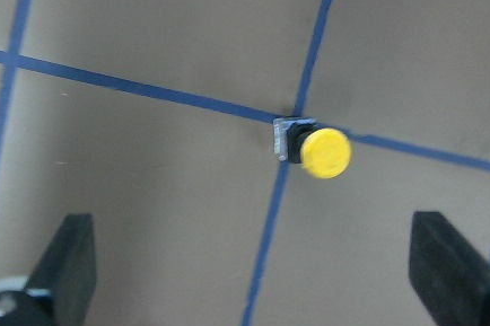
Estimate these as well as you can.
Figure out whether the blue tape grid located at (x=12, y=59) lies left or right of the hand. left
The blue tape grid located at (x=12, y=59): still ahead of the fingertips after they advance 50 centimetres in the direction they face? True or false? false
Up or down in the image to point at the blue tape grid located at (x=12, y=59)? up
